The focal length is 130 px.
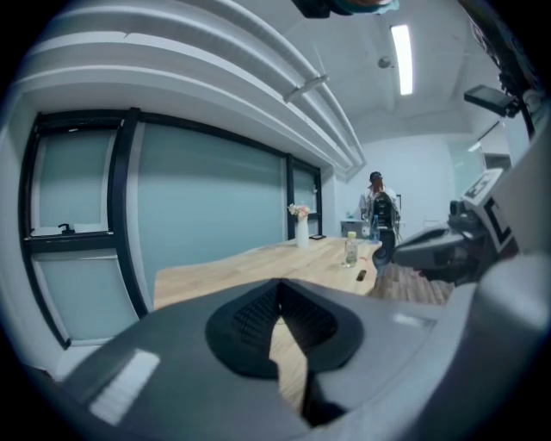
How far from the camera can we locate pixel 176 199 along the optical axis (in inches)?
34.47

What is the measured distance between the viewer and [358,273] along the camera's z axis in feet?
1.70

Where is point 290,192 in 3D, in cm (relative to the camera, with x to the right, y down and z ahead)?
(19.7, -31.3, 173.9)

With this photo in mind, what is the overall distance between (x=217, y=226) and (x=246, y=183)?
550 millimetres

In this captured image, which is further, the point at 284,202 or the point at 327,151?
the point at 327,151

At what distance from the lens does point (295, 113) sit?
3.932 feet

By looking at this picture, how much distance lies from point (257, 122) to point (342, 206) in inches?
94.20

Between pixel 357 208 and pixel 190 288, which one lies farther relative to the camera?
pixel 357 208

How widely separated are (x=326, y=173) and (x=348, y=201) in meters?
1.08

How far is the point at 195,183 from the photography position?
0.98 m

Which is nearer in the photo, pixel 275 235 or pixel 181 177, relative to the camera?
pixel 181 177

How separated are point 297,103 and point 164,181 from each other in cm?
134.1

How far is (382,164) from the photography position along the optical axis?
92.59 inches

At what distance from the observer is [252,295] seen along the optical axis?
7.9 centimetres

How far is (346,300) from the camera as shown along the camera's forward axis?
6.3 cm

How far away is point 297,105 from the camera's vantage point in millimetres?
1033

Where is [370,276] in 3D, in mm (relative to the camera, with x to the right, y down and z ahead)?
(420, 273, 472)

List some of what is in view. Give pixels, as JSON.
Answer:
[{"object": "backpack", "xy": [380, 211]}]
